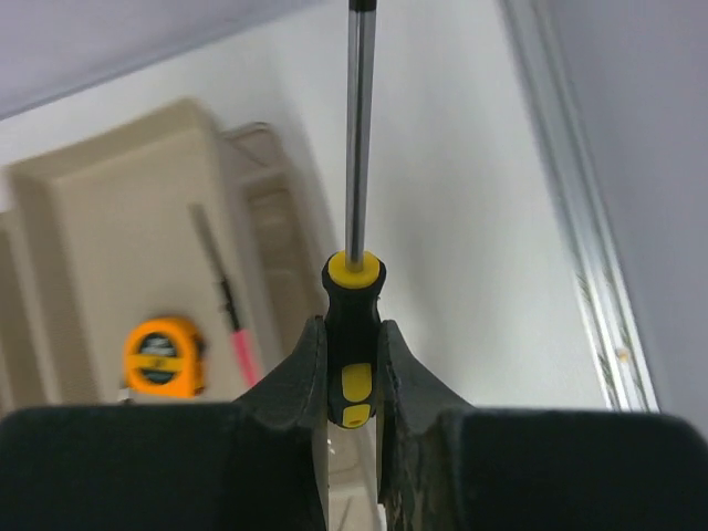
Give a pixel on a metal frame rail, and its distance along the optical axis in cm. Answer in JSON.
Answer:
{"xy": [586, 266], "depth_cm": 48.8}

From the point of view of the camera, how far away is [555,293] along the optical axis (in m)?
0.476

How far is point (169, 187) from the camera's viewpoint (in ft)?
1.131

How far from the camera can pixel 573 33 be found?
18.72 inches

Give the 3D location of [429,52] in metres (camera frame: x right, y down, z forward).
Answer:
(0.084, -0.256, 0.505)

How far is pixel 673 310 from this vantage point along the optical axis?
42.4 cm

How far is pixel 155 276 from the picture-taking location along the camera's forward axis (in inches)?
13.54

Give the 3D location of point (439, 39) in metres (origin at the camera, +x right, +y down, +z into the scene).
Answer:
(0.096, -0.271, 0.503)

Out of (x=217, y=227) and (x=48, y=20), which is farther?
(x=48, y=20)

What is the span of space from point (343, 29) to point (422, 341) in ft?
1.268

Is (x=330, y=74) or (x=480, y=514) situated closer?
(x=480, y=514)

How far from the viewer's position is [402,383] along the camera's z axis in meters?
0.086

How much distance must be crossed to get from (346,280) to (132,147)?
304 millimetres

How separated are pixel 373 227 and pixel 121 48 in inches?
16.01

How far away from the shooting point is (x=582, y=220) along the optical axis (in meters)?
0.494

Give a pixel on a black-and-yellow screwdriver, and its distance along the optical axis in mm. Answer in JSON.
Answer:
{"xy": [354, 332], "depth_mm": 120}

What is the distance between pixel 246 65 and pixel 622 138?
0.441 metres

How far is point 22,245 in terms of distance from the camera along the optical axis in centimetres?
33.0
